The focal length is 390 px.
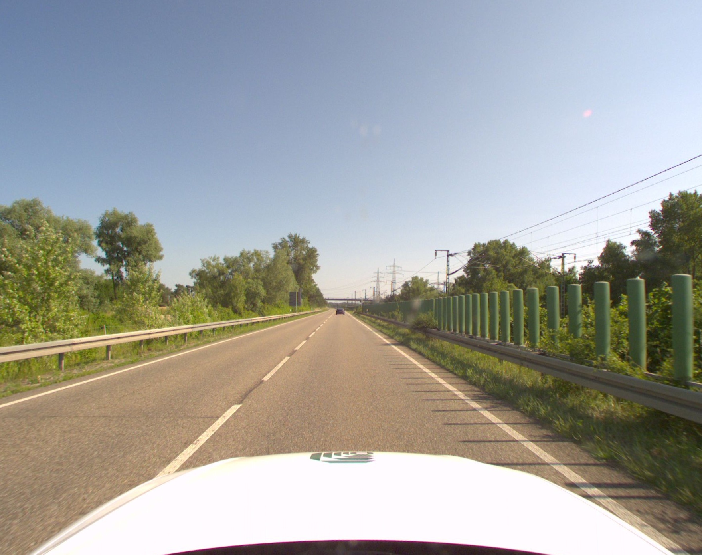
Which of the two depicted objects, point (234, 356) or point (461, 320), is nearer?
point (234, 356)

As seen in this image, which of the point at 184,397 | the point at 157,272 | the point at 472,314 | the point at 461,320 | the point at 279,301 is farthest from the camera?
the point at 279,301

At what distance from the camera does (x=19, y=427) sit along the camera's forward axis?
4744mm

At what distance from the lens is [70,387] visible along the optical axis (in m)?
7.18

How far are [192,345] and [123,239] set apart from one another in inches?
2439

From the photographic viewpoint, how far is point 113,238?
7063 centimetres

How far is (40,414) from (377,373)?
6150 mm

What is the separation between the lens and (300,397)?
6.39 meters

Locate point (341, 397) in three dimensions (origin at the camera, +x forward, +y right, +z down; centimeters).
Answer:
(643, -18, 202)

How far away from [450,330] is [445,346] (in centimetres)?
105

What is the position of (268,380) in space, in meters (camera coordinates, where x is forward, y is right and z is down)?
(7.96, -1.75, 2.15)

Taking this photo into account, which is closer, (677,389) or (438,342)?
(677,389)

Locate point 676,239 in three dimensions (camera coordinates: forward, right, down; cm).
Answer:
(6530, 5235, -590)

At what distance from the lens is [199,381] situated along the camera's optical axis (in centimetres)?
778

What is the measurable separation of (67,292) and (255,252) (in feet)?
170

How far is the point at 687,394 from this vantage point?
3960 millimetres

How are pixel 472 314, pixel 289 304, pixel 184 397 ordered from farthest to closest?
pixel 289 304 > pixel 472 314 > pixel 184 397

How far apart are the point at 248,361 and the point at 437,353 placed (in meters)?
5.54

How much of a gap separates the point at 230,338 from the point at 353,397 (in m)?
13.8

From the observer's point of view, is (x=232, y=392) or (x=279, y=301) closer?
(x=232, y=392)

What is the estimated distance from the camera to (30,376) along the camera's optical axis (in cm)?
797

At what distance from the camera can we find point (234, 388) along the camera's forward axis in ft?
23.3

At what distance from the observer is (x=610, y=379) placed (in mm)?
5174
